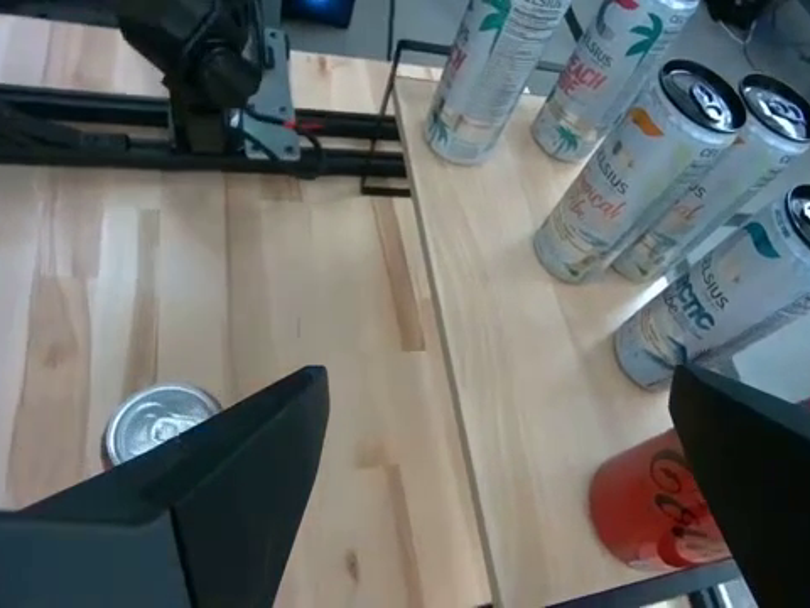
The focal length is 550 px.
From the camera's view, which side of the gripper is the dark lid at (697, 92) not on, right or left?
left
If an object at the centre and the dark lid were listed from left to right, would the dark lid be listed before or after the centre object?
after
